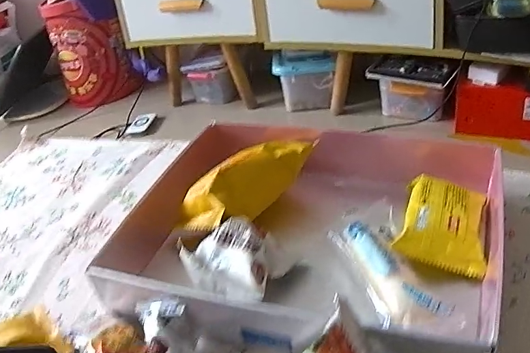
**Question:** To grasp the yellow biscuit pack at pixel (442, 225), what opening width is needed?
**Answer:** 56 millimetres

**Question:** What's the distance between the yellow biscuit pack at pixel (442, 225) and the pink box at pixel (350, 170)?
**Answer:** 116 millimetres

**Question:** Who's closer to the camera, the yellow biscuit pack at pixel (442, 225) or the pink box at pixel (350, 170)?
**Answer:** the yellow biscuit pack

